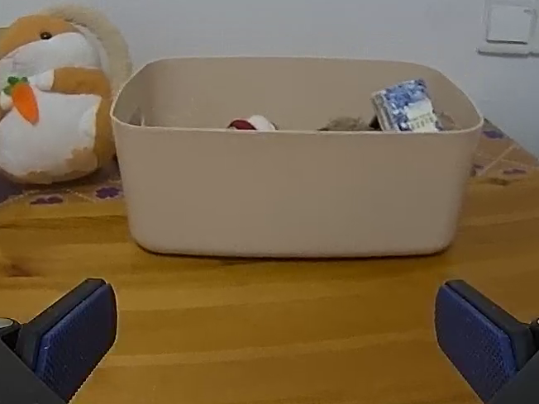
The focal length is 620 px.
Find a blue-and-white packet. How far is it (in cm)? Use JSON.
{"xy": [405, 107], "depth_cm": 47.8}
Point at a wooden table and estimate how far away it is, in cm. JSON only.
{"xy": [264, 319], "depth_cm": 43.0}
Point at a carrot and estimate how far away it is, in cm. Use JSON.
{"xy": [24, 101], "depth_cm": 55.5}
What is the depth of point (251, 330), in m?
0.42
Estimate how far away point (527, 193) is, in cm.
62.0
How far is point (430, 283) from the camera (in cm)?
47.2
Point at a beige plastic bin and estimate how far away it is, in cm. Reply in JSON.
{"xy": [297, 181], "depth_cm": 45.7}
